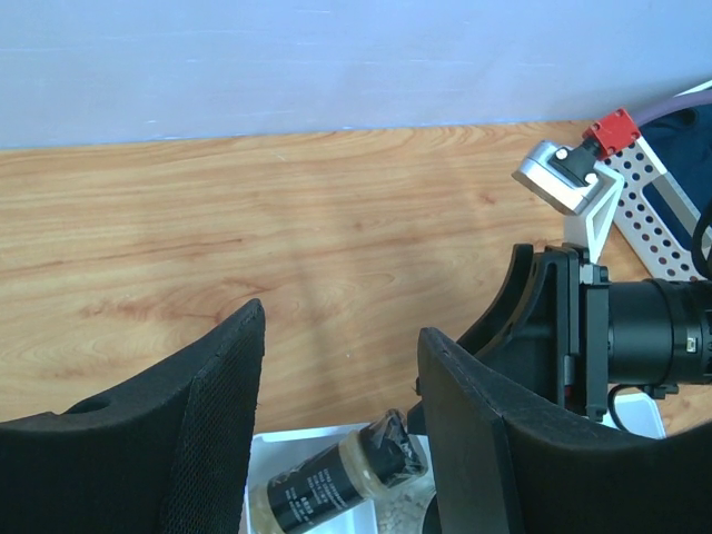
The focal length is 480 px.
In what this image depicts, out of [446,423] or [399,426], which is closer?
[446,423]

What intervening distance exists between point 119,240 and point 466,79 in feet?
1.06

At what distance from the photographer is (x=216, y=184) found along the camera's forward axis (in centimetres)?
38.3

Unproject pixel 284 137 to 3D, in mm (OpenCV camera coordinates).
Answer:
(-64, -114, 424)

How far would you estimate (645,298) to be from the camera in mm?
247

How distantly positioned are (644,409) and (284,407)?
30.2 centimetres

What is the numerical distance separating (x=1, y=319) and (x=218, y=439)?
282mm

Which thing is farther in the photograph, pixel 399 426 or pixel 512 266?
pixel 512 266

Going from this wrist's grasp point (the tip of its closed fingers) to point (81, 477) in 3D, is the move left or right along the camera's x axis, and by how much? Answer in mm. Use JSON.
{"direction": "left", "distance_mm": 24}

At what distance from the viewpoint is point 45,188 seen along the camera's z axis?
0.33 meters

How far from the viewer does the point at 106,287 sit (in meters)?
0.32

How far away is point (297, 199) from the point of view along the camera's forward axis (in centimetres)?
40.5

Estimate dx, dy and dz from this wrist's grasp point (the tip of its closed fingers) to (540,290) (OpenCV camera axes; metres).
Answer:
(0.094, -0.008, 0.088)

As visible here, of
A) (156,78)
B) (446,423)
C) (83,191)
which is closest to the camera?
(446,423)

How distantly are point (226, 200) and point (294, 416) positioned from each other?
0.572ft

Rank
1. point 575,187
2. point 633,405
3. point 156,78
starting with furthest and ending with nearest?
point 633,405 → point 156,78 → point 575,187

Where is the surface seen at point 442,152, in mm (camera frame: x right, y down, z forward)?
(86, -114, 485)

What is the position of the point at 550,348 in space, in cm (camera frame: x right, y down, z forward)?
(9.6, 4.1, 24.0)

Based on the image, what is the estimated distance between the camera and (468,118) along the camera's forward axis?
506 millimetres

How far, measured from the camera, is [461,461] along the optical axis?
9.5 cm

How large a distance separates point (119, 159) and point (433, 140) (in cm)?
29.1

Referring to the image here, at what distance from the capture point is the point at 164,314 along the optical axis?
33.1 centimetres

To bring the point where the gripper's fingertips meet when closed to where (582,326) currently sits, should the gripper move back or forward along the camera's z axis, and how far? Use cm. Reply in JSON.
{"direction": "forward", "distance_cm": 8.7}

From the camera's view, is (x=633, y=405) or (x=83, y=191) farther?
(x=633, y=405)

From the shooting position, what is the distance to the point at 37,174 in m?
0.34

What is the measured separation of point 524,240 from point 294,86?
26.7 cm

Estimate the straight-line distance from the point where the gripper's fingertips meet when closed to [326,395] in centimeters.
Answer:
21.6
